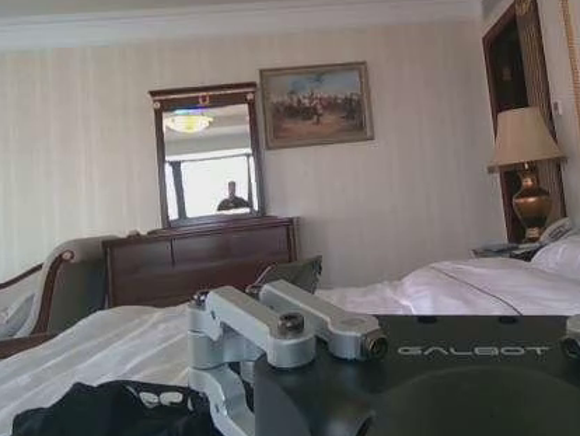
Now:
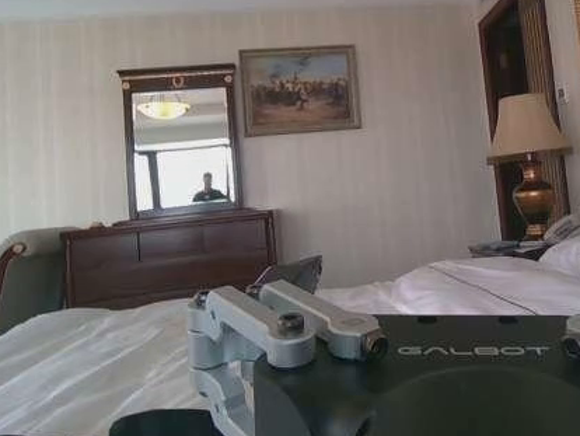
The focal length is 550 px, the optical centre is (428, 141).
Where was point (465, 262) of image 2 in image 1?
[464, 263]
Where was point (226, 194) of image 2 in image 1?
[249, 201]
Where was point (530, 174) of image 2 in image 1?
[528, 181]
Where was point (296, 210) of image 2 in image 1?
[314, 218]
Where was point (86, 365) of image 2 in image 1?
[148, 346]
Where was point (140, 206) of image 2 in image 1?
[171, 216]
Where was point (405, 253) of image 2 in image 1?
[417, 256]
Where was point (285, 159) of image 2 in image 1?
[303, 169]
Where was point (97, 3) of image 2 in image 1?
[129, 29]
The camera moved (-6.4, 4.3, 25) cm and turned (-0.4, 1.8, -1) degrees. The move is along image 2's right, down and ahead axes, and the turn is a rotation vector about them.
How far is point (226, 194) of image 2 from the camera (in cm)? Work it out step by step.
Same point in image 1: (249, 201)
Lens distortion: small
Without the rotation = (249, 201) rotated by (0.4, -1.8, 1) degrees = (229, 194)
Disparity in x = 229 − 226 = 3 px, too small to triangulate
Depth by eye ≈ 361.6 cm
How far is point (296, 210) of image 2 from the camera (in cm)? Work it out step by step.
Same point in image 1: (314, 218)
Lens distortion: small
Without the rotation = (314, 218) rotated by (0.4, -1.8, 1) degrees = (295, 212)
Disparity in y = 212 − 210 = 2 px, too small to triangulate
Depth by eye ≈ 372.7 cm
